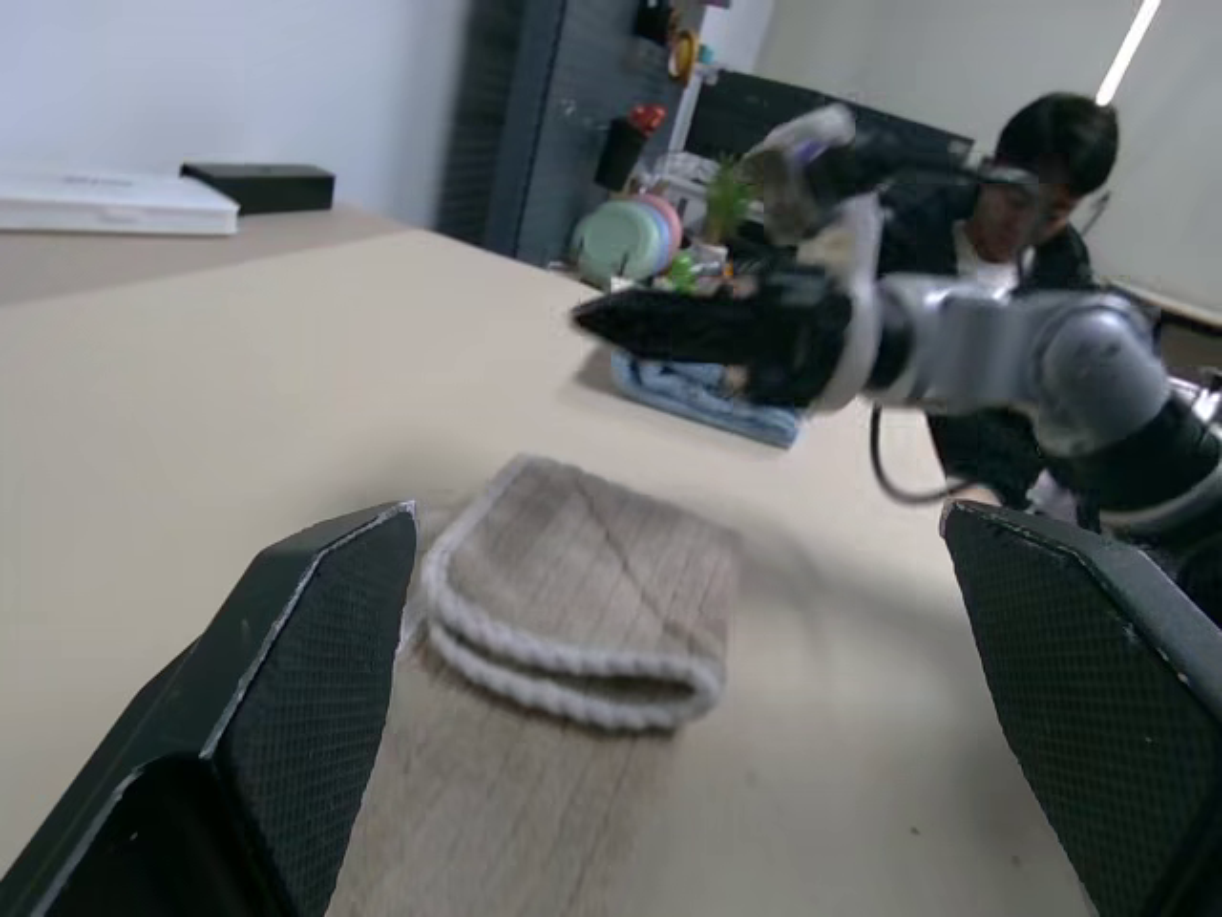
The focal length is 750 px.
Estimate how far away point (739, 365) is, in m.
0.30
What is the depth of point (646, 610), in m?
0.32
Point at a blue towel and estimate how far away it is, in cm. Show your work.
Pixel: (684, 390)
Opposite edges: (611, 362), (798, 422)
Apparent size = √((798 - 611)² + (422 - 362)²) = 196 px
True size ≈ 14.4 cm
Distance from the camera = focal length · true size / apparent size = 750 · 14.4 / 196 = 55.1 cm
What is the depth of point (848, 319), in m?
0.30
